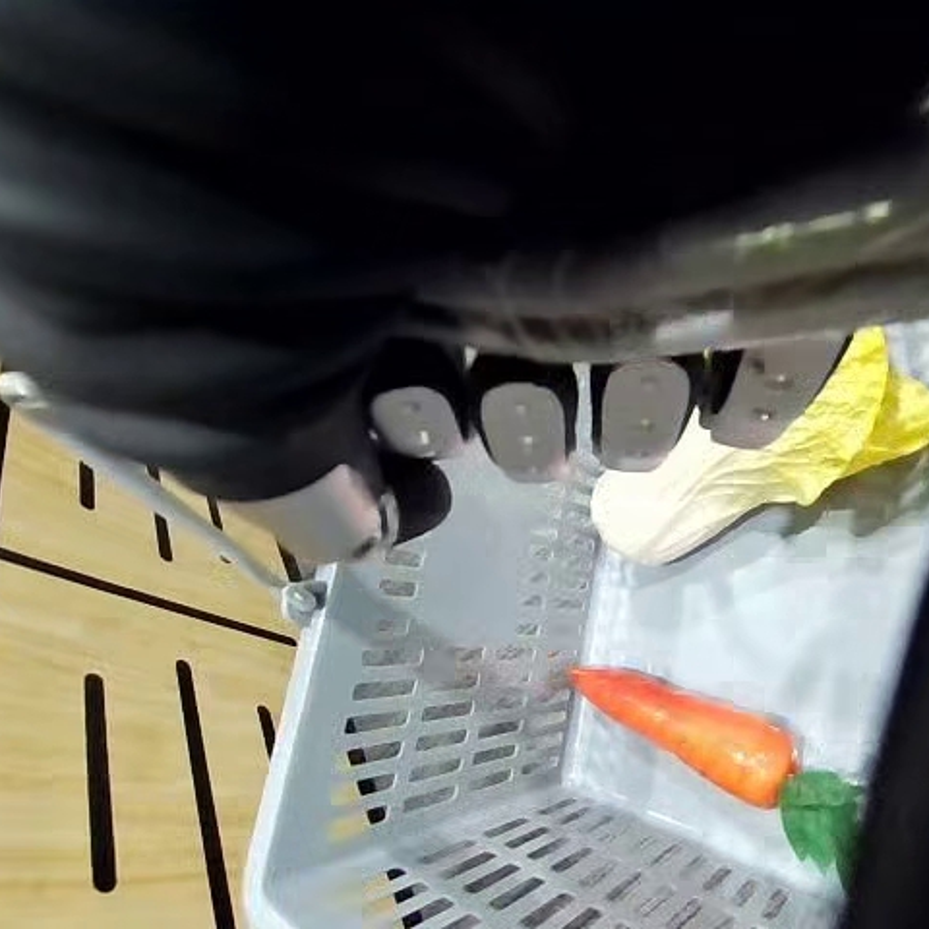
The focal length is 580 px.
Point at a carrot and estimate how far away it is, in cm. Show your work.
Pixel: (744, 753)
Edges: (600, 667), (786, 779)
Span in pixels = √((786 - 600)² + (779 - 667)²) = 217 px
Real span ≈ 11.0 cm
Distance = focal length × real span / span in pixels = 580 × 11.0 / 217 = 29.4 cm
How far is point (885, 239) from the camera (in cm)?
5.2
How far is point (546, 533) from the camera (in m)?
0.33
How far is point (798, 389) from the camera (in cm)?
8.7
